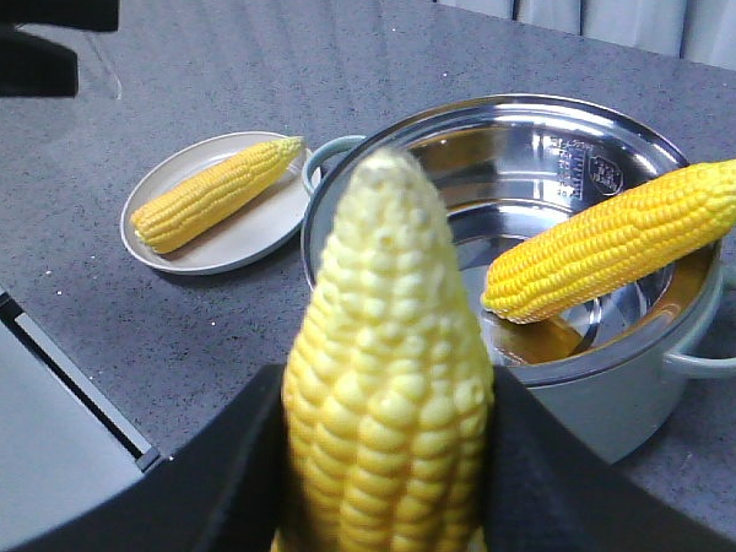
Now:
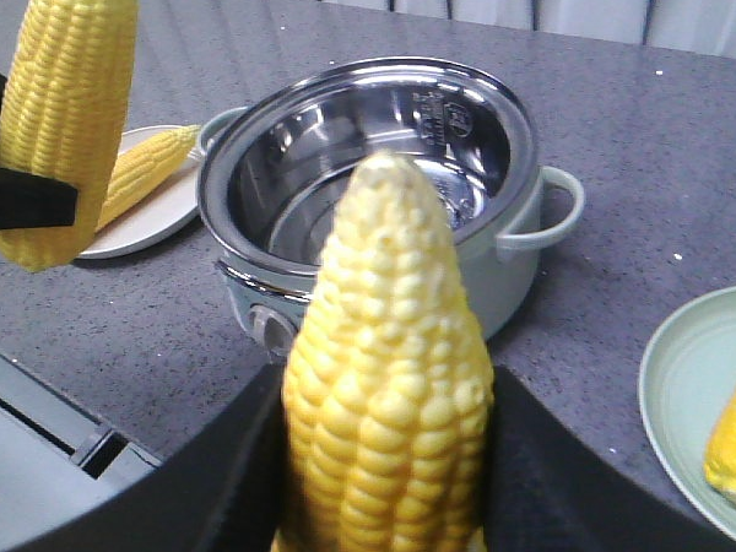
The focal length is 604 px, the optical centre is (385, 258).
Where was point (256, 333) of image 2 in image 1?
hidden
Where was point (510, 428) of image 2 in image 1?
on the gripper
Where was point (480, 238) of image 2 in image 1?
[647, 356]
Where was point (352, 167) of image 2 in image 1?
[468, 210]
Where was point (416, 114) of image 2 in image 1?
[555, 164]
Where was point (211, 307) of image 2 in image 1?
hidden
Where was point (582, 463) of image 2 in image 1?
on the gripper
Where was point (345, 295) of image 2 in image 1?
moved
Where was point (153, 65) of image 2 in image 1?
[256, 59]
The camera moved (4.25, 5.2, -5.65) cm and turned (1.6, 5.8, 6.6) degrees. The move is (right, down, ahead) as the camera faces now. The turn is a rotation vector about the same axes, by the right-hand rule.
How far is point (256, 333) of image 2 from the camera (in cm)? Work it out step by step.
Match in image 1: hidden, so can't triangulate
Estimated depth ≈ 39.6 cm
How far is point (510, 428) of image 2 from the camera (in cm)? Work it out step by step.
Match in image 1: it moves with the camera, so can't triangulate
Estimated depth ≈ 9.3 cm
